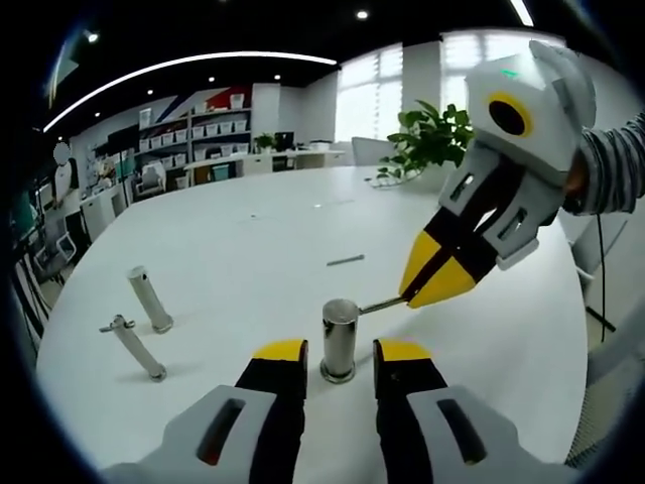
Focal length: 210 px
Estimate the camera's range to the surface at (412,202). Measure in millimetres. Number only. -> 562
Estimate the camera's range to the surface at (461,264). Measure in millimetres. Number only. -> 114
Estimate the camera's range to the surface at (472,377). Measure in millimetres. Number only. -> 121
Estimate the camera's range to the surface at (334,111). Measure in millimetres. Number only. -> 3934
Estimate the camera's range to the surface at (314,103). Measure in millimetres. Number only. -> 4429
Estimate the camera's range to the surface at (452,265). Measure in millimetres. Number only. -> 118
